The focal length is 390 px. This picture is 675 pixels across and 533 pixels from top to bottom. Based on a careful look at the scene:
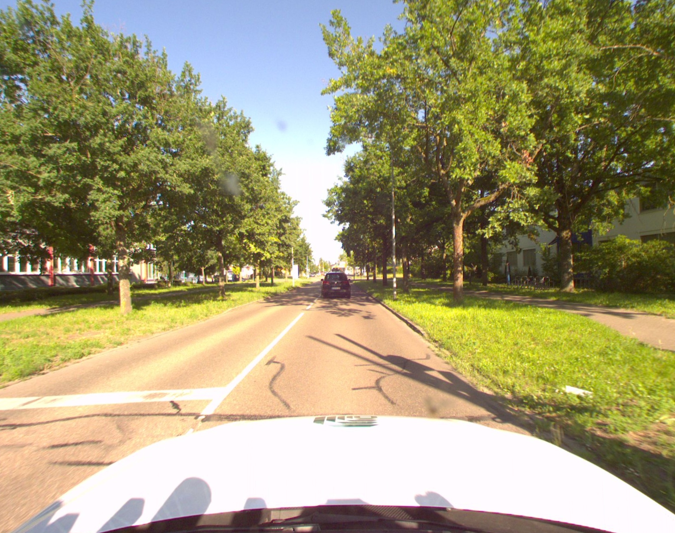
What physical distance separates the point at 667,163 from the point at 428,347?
52.4ft

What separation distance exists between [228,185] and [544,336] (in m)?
11.2

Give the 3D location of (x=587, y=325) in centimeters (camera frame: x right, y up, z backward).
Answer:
(600, -140, -936)

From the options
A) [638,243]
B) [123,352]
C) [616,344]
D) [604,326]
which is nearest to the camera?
[616,344]

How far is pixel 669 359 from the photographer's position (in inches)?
220

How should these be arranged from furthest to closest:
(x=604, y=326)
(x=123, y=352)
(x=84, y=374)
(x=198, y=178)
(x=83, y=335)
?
(x=198, y=178) > (x=83, y=335) > (x=604, y=326) > (x=123, y=352) > (x=84, y=374)

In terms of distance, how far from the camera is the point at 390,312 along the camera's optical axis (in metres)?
15.8

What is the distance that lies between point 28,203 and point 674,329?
1828 centimetres

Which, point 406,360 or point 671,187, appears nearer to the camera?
point 406,360

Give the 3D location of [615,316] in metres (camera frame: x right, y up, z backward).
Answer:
(8.50, -1.50, -11.91)

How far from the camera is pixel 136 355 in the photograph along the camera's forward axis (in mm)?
8364

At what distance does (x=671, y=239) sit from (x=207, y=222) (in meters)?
28.9

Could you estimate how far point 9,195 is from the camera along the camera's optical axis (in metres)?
10.7

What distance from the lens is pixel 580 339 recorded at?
297 inches

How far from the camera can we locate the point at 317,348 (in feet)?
26.5

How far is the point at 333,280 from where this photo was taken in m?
23.4

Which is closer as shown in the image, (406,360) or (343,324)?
(406,360)

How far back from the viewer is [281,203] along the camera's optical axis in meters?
38.7

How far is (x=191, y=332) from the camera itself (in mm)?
11267

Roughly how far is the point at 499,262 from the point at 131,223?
36.8 meters

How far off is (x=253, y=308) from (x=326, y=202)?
10612 mm

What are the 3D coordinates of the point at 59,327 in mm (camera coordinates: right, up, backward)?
(-8646, -1875, -12185)

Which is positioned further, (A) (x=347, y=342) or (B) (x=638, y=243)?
(B) (x=638, y=243)
